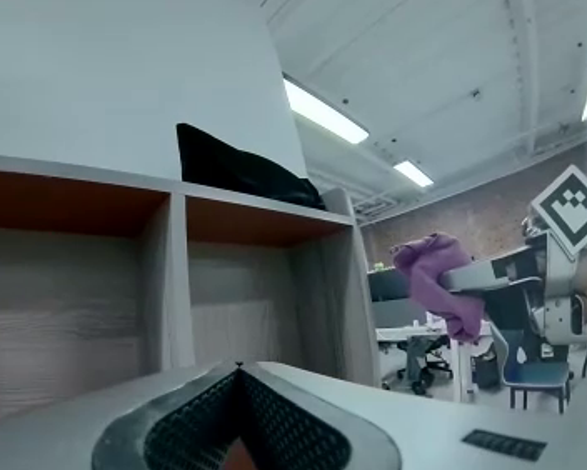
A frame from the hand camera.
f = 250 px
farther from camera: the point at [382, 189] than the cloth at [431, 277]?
Yes
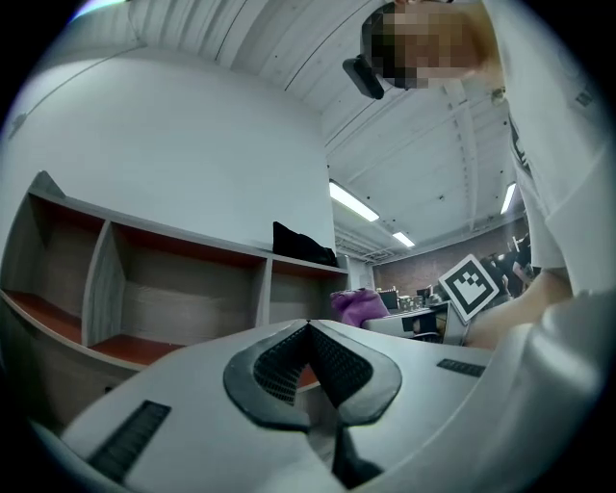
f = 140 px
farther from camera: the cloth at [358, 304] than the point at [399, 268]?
No
